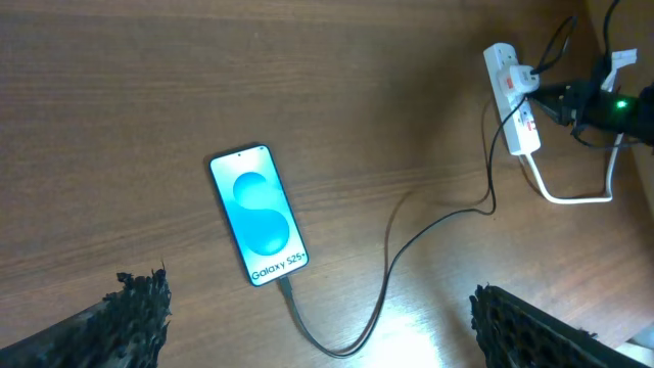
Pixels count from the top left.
Which way must the phone at pixel (x=243, y=170) move to reach the white adapter at pixel (x=514, y=82), left or right? Return JSON. Answer: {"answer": "right"}
Considering only width, is the phone at pixel (x=243, y=170) narrow enough to pass between fingers opened to 4 cm? Return JSON. Answer: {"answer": false}
Take the phone at pixel (x=243, y=170) as the reference point: in the frame, is the white adapter at pixel (x=514, y=82) up or down from it? Return JSON. Answer: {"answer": "up"}
